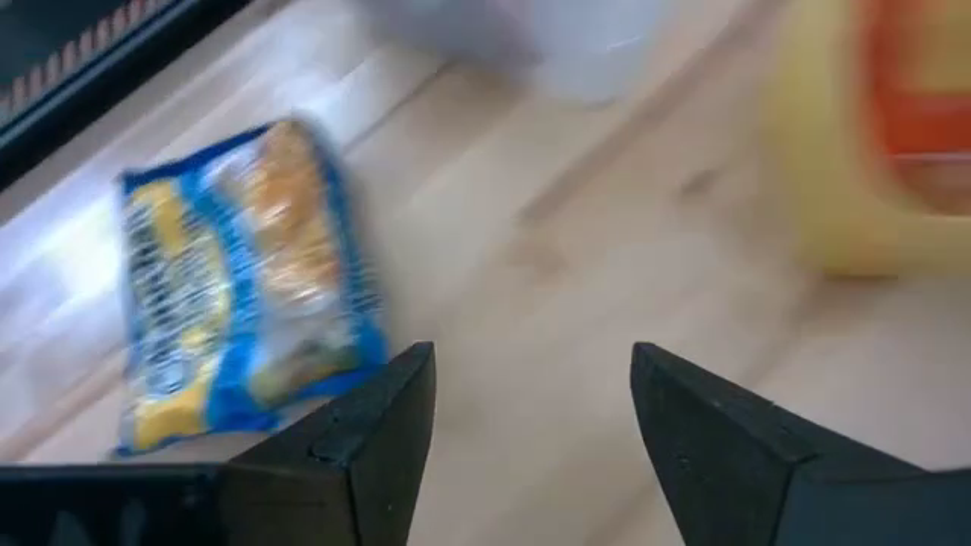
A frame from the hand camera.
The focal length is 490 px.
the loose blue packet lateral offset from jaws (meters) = left by 0.12
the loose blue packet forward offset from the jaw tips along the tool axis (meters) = 0.10
